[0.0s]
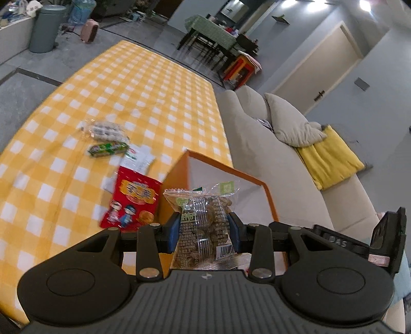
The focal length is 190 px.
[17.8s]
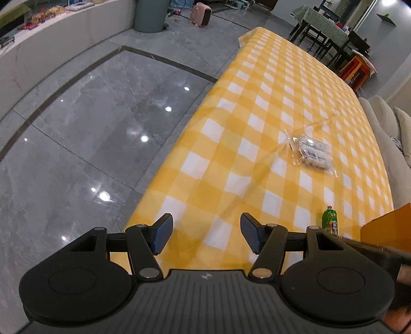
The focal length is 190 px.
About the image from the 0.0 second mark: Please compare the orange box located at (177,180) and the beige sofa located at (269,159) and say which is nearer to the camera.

In the depth comparison of the orange box located at (177,180) and the beige sofa located at (269,159), the closer one is the orange box.

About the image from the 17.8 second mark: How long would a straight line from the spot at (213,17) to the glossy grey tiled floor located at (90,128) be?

The distance separating the spot at (213,17) and the glossy grey tiled floor located at (90,128) is roughly 215.8 centimeters.

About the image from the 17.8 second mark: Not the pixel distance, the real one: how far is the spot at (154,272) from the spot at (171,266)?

Between the spot at (154,272) and the spot at (171,266), the distance is 11.4 centimeters.

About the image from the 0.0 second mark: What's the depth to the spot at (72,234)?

The camera depth at the spot at (72,234) is 23.3 centimeters.

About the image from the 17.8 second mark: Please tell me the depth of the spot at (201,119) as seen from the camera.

The spot at (201,119) lies at roughly 26.3 centimeters from the camera.

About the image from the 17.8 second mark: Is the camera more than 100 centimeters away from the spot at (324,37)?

yep

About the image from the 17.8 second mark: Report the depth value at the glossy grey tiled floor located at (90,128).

The range from the camera to the glossy grey tiled floor located at (90,128) is 65.6 centimeters.

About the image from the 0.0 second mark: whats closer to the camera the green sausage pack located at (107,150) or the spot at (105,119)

Depth-wise, of the green sausage pack located at (107,150) and the spot at (105,119), the nearer is the green sausage pack located at (107,150).

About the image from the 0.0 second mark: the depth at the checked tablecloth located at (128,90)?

Seen from the camera, the checked tablecloth located at (128,90) lies at a depth of 54.3 centimeters.

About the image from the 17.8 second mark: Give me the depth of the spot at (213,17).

The spot at (213,17) appears at a camera distance of 181.3 centimeters.

